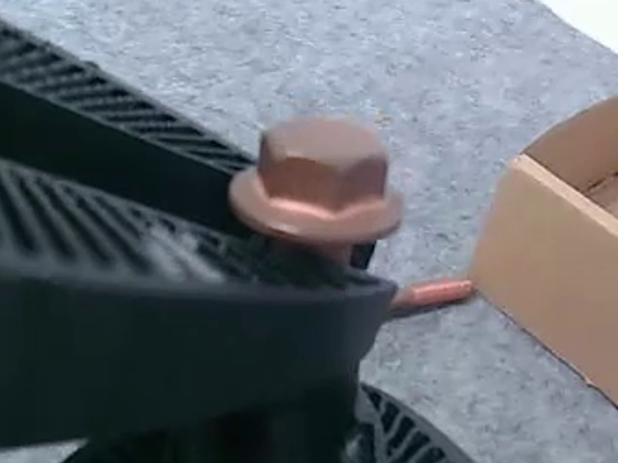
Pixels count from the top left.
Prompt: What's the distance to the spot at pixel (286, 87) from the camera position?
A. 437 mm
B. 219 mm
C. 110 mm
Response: A

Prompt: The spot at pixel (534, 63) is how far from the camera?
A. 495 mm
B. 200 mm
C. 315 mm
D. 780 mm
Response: A

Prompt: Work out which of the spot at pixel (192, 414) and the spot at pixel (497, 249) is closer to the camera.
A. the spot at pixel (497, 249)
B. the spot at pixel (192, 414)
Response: B

